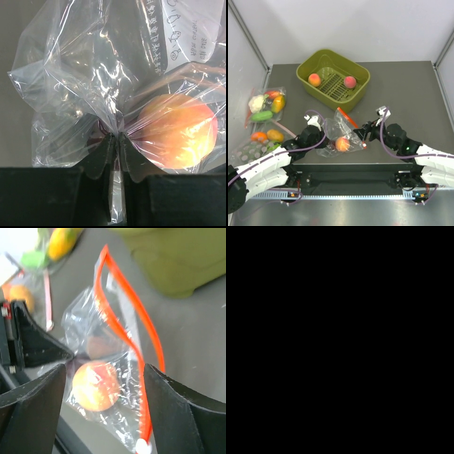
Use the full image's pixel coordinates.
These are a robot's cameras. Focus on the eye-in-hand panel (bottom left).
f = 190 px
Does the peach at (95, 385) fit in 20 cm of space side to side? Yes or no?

Yes

